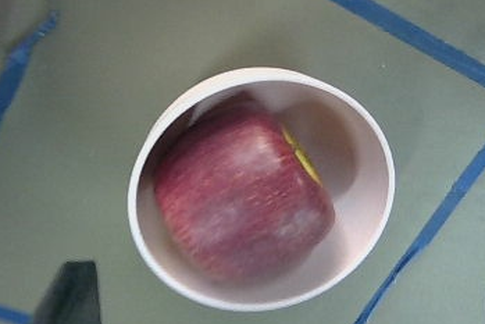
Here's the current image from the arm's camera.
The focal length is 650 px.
[INFO] sideways offset of the bowl near [342, 141] from fingertips: Right by 0.03 metres.
[INFO] the bowl near [342, 141] ahead of fingertips along the tool axis: 0.16 metres.
